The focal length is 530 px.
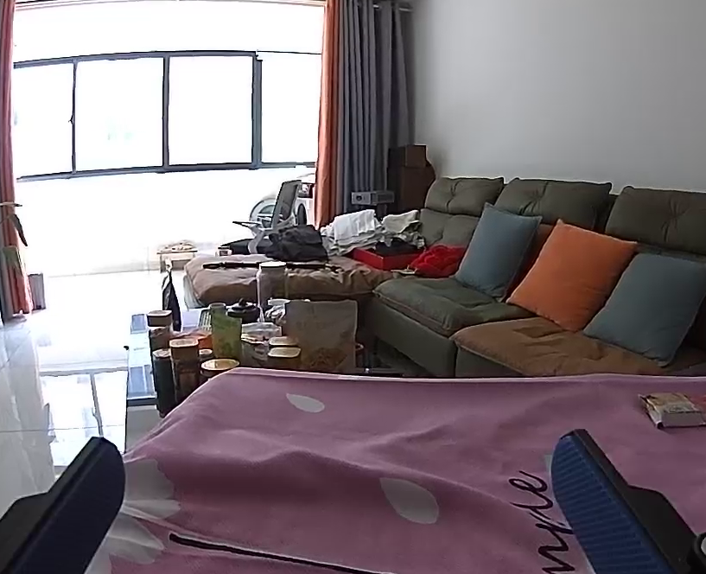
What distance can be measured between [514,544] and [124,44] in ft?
16.788

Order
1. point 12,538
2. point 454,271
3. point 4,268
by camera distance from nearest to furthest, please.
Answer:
point 12,538 → point 454,271 → point 4,268

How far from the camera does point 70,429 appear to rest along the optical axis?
182.1 centimetres

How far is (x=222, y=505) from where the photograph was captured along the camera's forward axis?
0.918ft

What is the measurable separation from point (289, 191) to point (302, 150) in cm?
173.0

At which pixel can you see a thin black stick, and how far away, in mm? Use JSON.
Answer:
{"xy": [286, 558], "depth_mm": 239}

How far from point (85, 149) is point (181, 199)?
3.512 ft

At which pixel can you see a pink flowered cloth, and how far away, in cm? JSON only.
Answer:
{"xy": [332, 466], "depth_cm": 30.3}

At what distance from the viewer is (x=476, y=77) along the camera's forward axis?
313.4 centimetres

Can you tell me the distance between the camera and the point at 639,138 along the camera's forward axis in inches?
78.37

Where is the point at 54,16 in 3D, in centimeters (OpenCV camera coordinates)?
(-234.7, -214.5, 333.6)

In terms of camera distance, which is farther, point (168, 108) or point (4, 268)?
point (168, 108)

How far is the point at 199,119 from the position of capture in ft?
15.715

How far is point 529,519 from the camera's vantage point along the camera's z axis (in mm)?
261

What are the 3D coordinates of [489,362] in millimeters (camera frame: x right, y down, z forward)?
(427, 235, 1618)

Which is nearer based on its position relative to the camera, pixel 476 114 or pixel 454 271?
pixel 454 271

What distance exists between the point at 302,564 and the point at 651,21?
7.878ft

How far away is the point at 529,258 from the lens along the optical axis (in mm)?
2190

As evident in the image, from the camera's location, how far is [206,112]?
4801 mm
